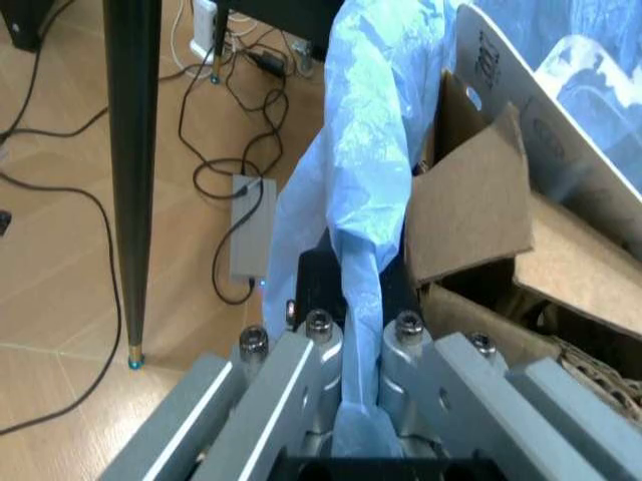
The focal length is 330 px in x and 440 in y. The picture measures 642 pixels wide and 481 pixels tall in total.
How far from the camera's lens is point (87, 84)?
981 millimetres

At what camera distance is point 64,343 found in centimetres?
72.8

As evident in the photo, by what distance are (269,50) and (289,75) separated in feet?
0.37

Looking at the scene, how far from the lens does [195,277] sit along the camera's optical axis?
86.5cm

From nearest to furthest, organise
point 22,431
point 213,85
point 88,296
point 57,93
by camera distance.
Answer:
point 22,431 → point 88,296 → point 57,93 → point 213,85

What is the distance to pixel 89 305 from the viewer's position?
2.525 feet

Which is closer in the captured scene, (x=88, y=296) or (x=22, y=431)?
(x=22, y=431)

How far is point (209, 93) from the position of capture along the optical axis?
3.646 feet

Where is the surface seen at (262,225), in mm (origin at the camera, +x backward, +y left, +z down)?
(-941, 161, -38)

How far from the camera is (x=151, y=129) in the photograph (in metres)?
0.38

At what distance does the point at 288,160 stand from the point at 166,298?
1.686 ft

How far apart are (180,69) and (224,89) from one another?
15.3cm

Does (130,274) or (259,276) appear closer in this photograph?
(130,274)

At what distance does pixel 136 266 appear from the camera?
1.706 ft

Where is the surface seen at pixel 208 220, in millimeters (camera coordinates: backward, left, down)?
(-936, 317, -48)

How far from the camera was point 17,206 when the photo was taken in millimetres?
801

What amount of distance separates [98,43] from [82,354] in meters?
0.77

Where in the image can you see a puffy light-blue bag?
[362,170]
